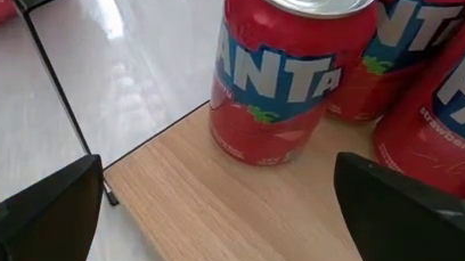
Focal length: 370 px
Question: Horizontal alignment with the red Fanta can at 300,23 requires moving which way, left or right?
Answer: right

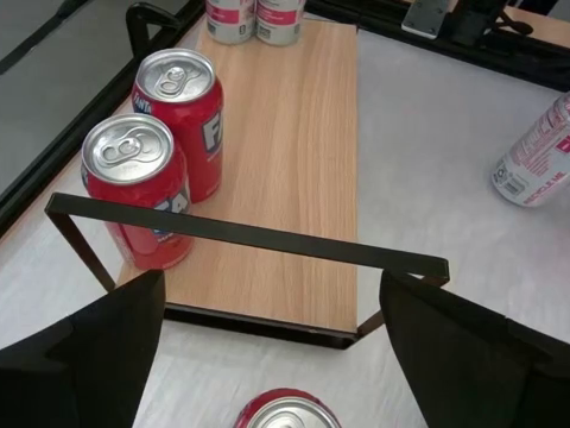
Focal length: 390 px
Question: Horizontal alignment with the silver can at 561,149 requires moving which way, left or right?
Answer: right

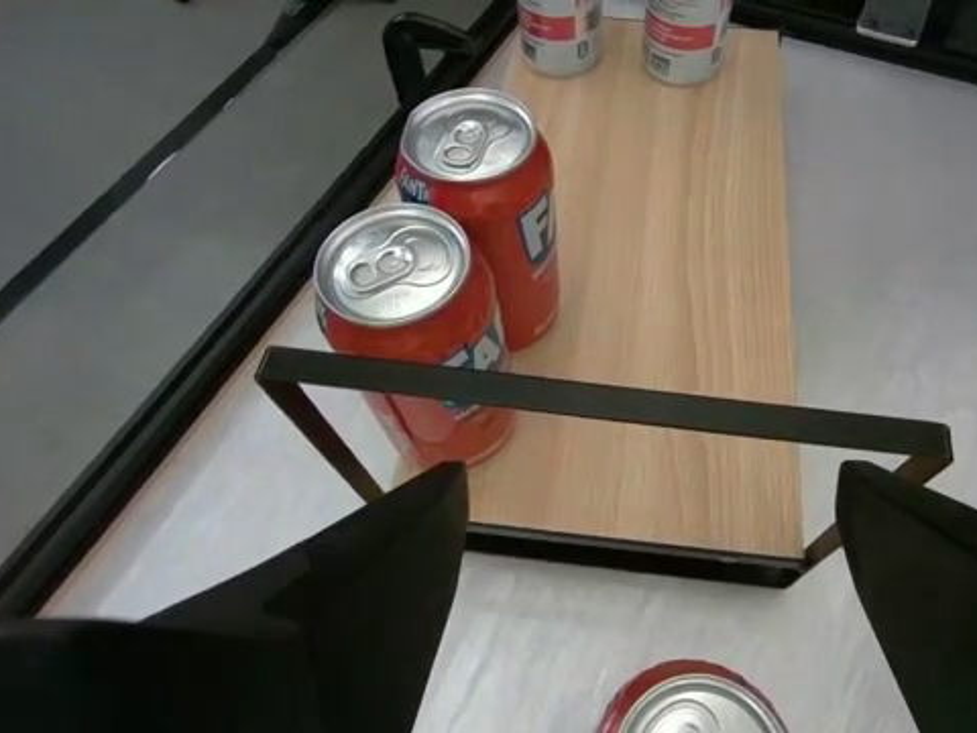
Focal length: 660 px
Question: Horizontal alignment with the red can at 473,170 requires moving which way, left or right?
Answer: left

